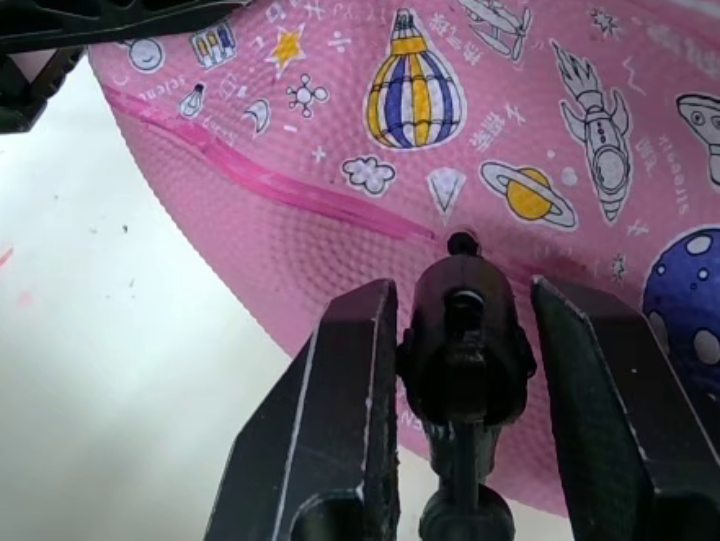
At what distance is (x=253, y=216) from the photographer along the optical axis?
0.14 m

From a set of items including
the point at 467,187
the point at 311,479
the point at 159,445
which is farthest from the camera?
the point at 159,445

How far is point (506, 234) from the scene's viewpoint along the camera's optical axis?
113mm

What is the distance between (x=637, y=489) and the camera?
0.06 m

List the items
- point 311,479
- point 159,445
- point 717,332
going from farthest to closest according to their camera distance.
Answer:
1. point 159,445
2. point 717,332
3. point 311,479

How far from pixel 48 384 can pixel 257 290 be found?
14.3 cm

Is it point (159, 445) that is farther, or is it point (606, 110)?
point (159, 445)

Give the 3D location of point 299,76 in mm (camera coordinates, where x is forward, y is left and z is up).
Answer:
(126, 12, 38)

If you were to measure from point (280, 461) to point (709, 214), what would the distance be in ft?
0.21

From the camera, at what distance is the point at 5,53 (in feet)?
0.42

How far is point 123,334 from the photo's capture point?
24.3 centimetres

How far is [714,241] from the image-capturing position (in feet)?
0.27

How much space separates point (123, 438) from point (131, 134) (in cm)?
12.4

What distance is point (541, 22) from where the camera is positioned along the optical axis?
0.319ft

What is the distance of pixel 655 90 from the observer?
0.09 m

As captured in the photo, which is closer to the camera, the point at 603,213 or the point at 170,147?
the point at 603,213

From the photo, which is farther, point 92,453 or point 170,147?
point 92,453

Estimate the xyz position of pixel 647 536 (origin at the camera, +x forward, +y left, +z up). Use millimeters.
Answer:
(59, -27, -25)

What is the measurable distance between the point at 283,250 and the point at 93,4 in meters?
0.06

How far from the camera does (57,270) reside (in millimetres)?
265

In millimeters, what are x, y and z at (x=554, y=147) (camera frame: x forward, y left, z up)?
(104, -33, 20)

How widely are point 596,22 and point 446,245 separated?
48mm

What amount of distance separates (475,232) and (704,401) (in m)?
0.06
